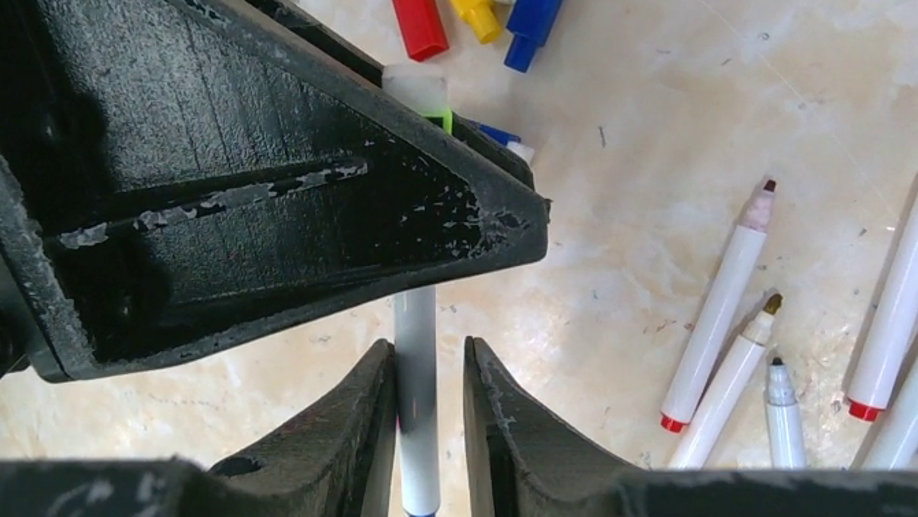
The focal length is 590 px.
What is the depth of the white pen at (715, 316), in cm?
19.0
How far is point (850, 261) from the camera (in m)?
0.177
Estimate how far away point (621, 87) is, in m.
0.199
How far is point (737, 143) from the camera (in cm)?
18.6
